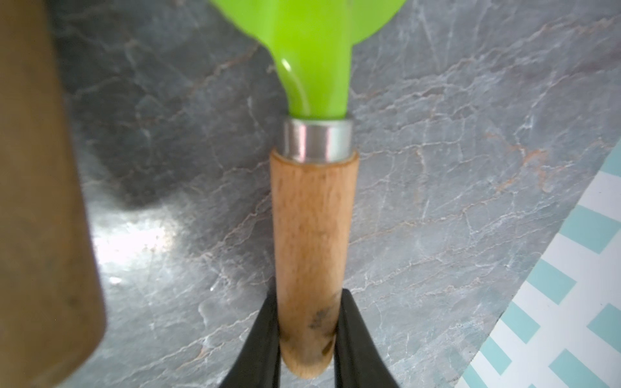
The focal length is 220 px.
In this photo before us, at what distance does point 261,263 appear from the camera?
0.290ft

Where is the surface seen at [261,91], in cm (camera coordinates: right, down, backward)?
(-1.3, -2.6, -6.2)

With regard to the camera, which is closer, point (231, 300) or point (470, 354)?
point (231, 300)

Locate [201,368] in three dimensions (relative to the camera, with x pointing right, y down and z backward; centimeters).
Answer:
(-5.0, 8.2, -10.5)

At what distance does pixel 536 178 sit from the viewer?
0.396ft

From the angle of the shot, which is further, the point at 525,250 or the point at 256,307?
the point at 525,250

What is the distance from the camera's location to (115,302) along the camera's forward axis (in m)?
0.08

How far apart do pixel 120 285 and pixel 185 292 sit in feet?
0.07

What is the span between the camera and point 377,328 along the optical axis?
139 millimetres

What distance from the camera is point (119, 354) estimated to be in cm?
8.7

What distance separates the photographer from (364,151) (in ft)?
0.27

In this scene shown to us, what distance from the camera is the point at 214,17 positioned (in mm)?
52

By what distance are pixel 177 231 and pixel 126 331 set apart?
0.156 feet

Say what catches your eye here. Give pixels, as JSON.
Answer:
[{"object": "green shovel", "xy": [314, 218]}]

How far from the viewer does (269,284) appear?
0.10 meters

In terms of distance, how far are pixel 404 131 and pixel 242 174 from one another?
0.06 m

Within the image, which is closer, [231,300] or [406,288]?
[231,300]

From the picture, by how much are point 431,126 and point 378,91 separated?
2.9 cm
